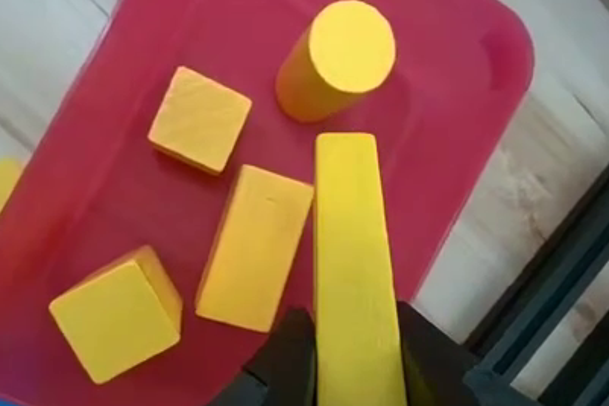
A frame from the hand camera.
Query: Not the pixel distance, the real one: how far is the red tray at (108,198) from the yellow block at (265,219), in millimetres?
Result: About 70 mm apart.
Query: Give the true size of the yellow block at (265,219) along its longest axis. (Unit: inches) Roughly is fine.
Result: Somewhere around 2 in.
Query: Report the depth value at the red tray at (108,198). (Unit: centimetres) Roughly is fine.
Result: I'd say 21 cm.
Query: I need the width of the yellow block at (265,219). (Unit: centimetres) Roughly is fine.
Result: About 3 cm, judging by the image.
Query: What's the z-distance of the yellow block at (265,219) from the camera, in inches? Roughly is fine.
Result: Close to 7 in.
